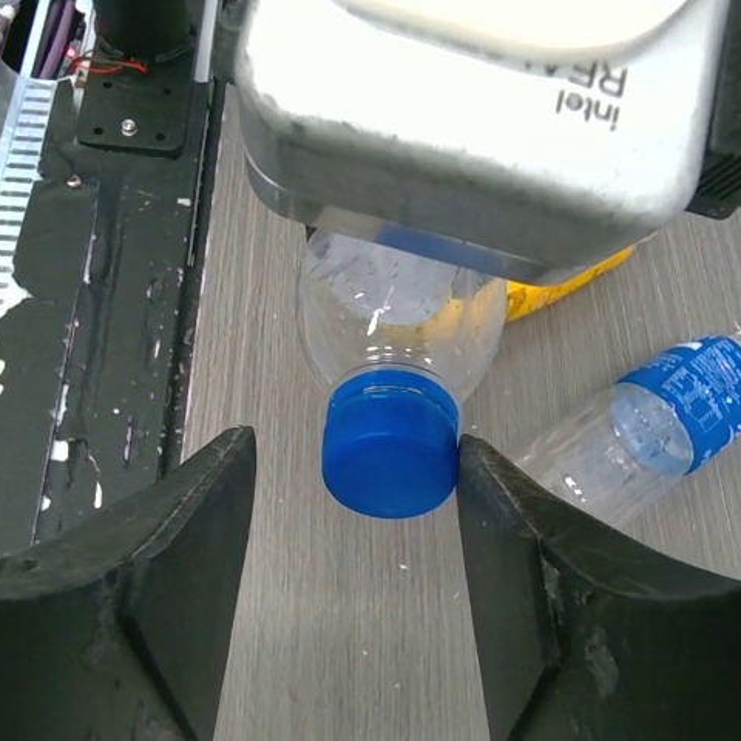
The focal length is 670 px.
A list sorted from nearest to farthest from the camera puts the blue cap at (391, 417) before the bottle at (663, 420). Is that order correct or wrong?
Correct
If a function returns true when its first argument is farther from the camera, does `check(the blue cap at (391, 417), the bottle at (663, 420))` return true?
No
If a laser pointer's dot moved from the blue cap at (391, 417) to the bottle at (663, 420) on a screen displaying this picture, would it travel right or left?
Right
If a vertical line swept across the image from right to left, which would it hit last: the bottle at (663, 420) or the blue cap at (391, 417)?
The blue cap
